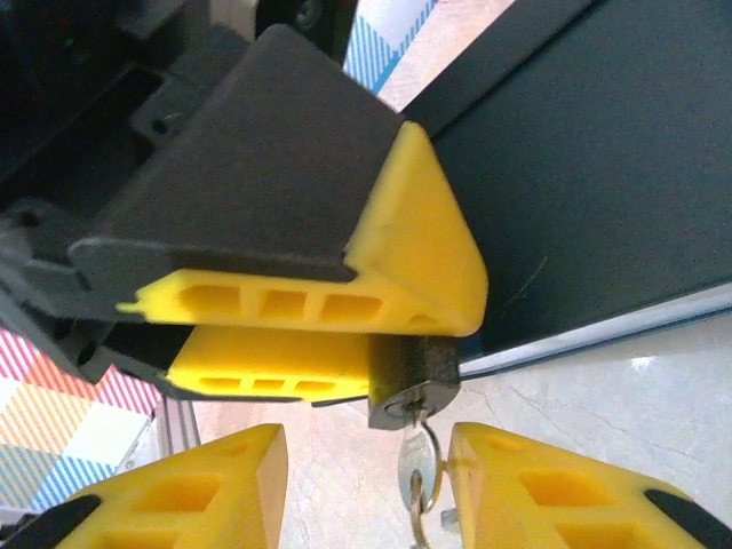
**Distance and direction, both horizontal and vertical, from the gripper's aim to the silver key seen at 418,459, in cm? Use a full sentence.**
In the plane at right angles to the fingers, the tool must move to align with the silver key seen at 418,459 by 1.0 centimetres to the right and 0.3 centimetres down.

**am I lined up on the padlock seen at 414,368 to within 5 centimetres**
yep

